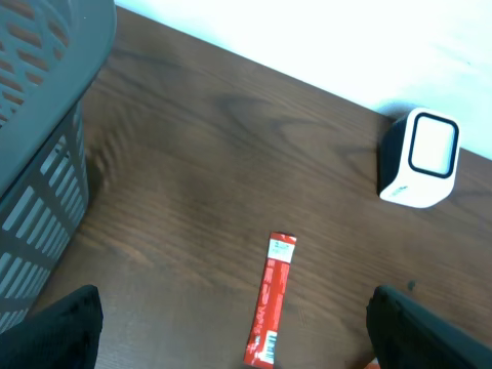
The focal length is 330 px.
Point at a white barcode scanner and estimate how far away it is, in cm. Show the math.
Pixel: (419, 147)
Opposite edges: (412, 206), (423, 109)
Apparent span = √((423 - 412)² + (206 - 109)²) = 98 px
Actual span ≈ 13.9 cm
Distance from the camera = focal length × actual span / apparent span = 330 × 13.9 / 98 = 46.8 cm
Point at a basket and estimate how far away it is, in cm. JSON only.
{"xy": [4, 56], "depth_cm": 24.8}
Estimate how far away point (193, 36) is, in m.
0.525
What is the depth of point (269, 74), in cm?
53.4
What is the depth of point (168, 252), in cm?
39.8
